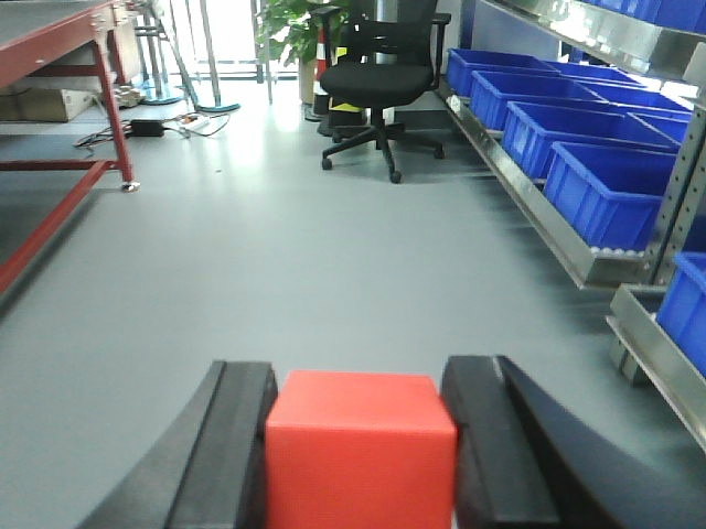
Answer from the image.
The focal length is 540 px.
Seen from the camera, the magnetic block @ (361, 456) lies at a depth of 9 centimetres.
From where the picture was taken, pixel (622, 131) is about 193 centimetres away.
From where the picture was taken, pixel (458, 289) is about 185 centimetres away.
